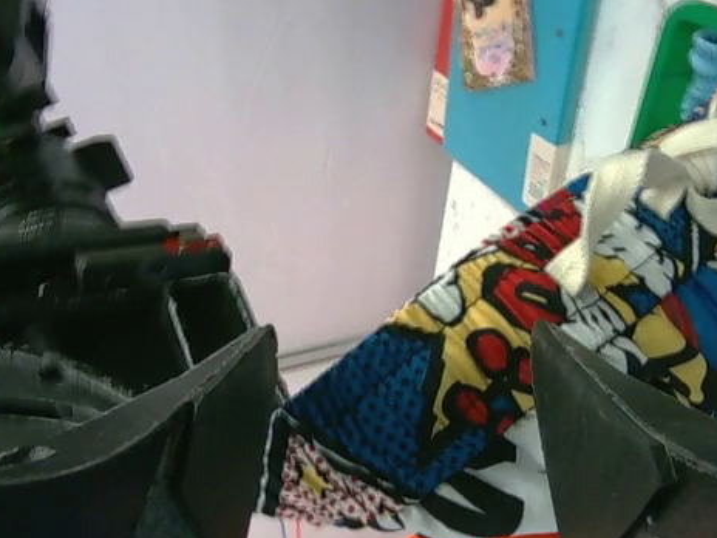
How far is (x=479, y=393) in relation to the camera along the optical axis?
0.16 meters

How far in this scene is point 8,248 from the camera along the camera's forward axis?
20.3 centimetres

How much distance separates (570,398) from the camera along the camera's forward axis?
0.356 ft

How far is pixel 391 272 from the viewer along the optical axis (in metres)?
1.01

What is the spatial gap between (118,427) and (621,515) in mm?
72

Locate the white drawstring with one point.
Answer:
(680, 150)

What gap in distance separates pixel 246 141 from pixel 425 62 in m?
0.26

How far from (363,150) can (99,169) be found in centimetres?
57.5

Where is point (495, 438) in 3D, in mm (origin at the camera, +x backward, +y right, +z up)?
(-162, 37, -46)

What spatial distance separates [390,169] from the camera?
2.902 feet

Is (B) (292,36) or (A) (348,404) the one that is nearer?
(A) (348,404)

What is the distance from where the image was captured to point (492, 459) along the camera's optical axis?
0.16 meters

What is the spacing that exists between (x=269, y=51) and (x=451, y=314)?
638 millimetres

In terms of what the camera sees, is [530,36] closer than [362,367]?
No

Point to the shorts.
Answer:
[479, 368]

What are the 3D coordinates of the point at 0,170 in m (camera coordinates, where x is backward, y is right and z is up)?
(-0.263, -0.148, 0.041)

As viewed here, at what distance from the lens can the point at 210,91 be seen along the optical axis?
28.97 inches

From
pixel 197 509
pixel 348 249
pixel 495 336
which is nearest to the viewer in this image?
pixel 197 509

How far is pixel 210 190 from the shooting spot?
81.6 centimetres
